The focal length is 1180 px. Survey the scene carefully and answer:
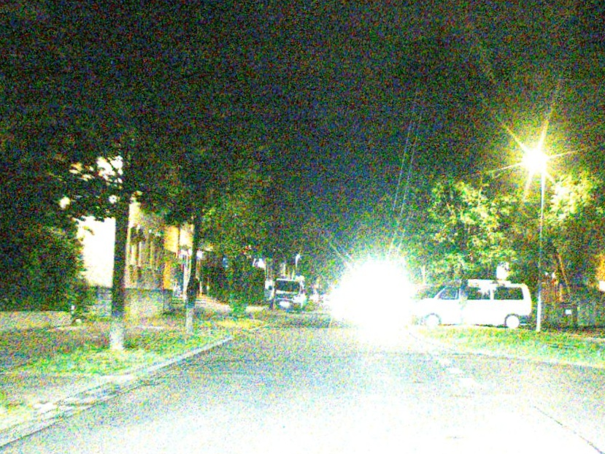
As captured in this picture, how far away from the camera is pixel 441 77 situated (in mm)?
44088

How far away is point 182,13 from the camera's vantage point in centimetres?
2244

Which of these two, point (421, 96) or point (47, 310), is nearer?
point (47, 310)

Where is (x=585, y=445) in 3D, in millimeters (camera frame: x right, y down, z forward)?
(2840, 2090, 11567)

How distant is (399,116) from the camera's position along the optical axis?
47.8 m

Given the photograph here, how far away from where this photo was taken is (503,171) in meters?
44.3

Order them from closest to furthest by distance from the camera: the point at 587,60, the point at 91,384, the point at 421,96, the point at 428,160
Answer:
1. the point at 91,384
2. the point at 587,60
3. the point at 421,96
4. the point at 428,160

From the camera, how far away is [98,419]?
13703mm

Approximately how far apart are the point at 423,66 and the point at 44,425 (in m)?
34.9

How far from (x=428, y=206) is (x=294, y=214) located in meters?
19.7

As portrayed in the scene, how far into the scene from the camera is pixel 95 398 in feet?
53.3

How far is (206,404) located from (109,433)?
10.3ft

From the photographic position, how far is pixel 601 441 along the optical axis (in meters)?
11.8

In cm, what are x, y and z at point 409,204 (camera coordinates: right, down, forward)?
(443, -93, 4895)

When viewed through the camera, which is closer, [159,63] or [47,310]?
[159,63]

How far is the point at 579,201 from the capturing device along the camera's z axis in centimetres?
4083

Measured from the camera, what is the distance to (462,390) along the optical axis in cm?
1818

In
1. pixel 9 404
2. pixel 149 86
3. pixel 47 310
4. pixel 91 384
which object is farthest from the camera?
pixel 47 310

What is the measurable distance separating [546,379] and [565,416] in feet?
19.2

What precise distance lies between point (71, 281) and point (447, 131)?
15.4 metres

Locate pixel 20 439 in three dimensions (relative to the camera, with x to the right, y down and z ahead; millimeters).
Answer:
(-2832, 2042, 12054)

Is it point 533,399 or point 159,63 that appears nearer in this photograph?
point 533,399

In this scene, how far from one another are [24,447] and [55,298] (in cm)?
2393
